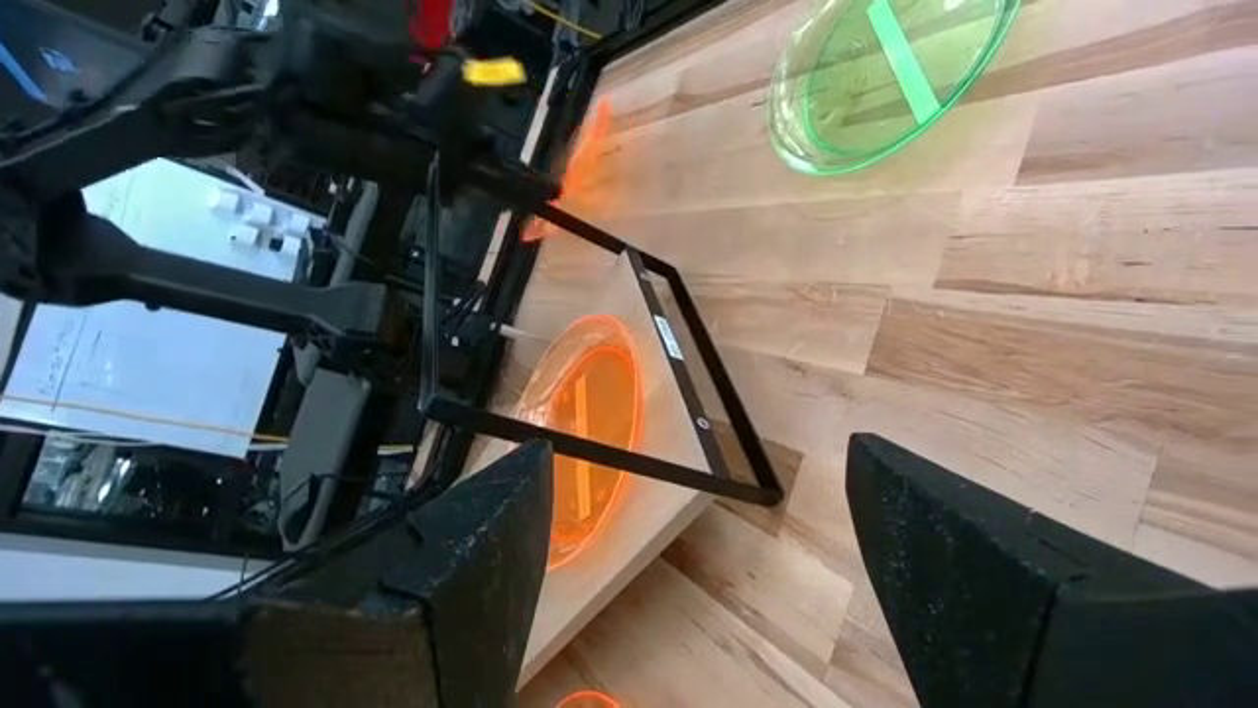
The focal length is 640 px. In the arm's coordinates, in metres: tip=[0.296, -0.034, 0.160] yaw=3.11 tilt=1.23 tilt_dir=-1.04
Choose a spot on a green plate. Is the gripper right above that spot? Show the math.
Green plate: pixel (885, 59)
Spot straight below the gripper: (1153, 590)
Error right in the picture ≈ -0.018 m
Error up in the picture ≈ 0.280 m
Picture right, in the arm's axes = (cos(yaw), sin(yaw)) = (cos(3.11), sin(3.11)) = (-1.000, 0.032)
Picture up, in the arm's axes = (-sin(yaw), cos(yaw)) = (-0.032, -1.000)
Move = error right · picture right + error up · picture up = -0.018 · (-1.000, 0.032) + 0.280 · (-0.032, -1.000) = (0.009, -0.281) m
New position = tip + move = (0.296, -0.034) + (0.009, -0.281) = (0.305, -0.315) m
Distance to move = √(0.009² + (-0.281)²) = 0.281 m
Lined up (within 0.02 m)? 0.281 ≥ 0.02, so no
